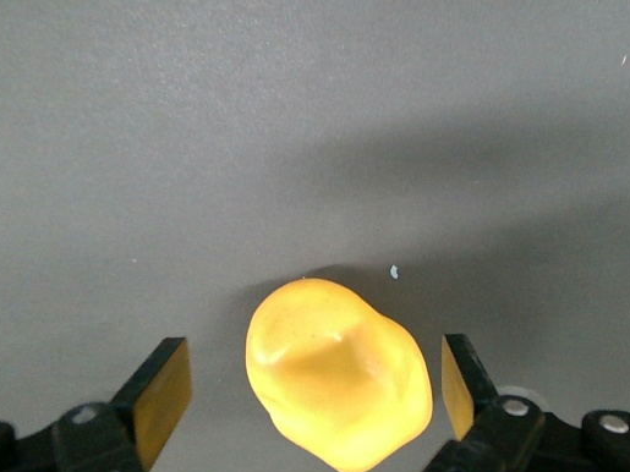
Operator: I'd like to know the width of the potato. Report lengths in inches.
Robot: 3.4 in
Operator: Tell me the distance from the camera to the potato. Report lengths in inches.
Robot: 7.5 in
